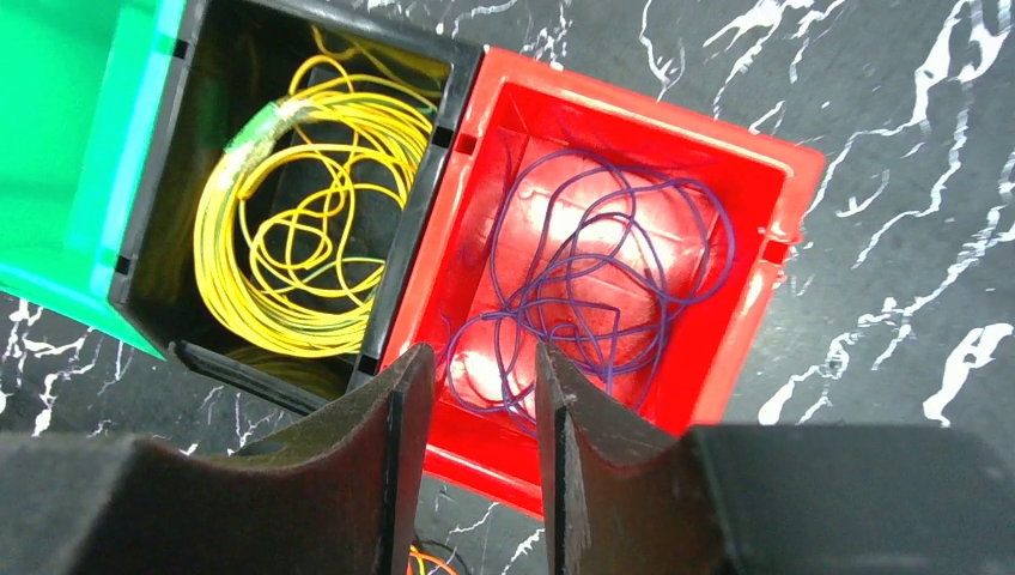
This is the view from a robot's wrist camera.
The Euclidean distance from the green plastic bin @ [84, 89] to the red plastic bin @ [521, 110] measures 25.3 cm.
